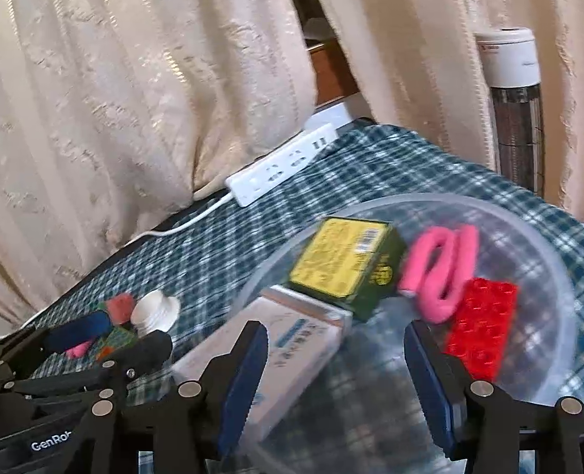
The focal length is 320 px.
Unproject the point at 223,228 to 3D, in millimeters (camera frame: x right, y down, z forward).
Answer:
(-96, -12, 436)

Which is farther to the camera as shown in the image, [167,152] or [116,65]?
[167,152]

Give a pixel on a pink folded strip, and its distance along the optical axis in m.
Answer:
(439, 273), 0.191 m

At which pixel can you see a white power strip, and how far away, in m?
(285, 165), 0.462 m

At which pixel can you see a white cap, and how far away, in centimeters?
(156, 309), 31.3 centimeters

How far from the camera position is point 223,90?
0.480 metres

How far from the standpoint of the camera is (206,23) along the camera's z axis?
407 mm

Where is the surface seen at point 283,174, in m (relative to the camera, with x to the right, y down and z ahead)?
(-0.014, -0.092, 0.466)

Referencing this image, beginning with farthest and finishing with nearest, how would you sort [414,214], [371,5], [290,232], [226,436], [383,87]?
[383,87]
[371,5]
[290,232]
[414,214]
[226,436]

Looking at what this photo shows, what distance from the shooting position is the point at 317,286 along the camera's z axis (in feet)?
0.685

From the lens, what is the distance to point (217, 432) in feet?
0.216

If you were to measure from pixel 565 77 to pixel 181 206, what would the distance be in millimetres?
844

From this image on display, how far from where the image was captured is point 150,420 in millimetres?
70

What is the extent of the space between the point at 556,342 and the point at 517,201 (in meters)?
0.159

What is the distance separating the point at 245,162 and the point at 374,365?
1.131 ft

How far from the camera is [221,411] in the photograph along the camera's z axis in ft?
0.235

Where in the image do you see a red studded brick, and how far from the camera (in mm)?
(483, 327), 139 mm

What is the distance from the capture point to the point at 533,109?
1.361ft

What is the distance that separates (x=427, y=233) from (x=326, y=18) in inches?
16.53

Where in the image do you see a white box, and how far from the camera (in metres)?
[280, 351], 0.172 metres

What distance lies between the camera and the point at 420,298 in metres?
0.183

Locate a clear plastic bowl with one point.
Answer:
[523, 253]
